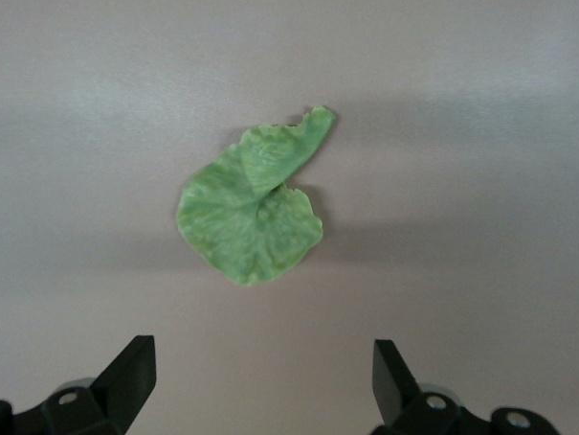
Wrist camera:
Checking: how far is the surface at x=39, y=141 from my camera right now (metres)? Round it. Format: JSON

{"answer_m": 0.27}

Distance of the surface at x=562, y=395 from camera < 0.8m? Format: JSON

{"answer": true}

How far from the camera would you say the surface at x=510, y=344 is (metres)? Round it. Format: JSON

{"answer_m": 0.31}

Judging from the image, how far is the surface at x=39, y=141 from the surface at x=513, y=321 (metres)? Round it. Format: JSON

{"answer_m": 0.40}

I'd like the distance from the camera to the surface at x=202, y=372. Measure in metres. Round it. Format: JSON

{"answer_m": 0.32}

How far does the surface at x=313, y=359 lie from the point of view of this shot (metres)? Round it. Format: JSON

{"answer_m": 0.32}

